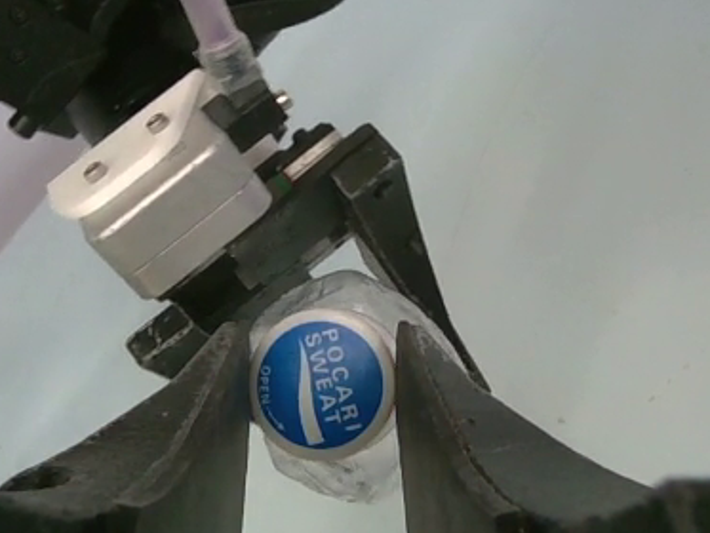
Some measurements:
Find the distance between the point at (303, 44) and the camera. 30.9 inches
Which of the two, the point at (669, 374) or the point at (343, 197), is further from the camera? the point at (669, 374)
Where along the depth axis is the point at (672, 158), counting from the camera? 22.1 inches
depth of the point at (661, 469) 17.5 inches
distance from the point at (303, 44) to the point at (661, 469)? 21.7 inches
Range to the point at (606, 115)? 23.8 inches
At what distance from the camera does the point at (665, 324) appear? 19.4 inches
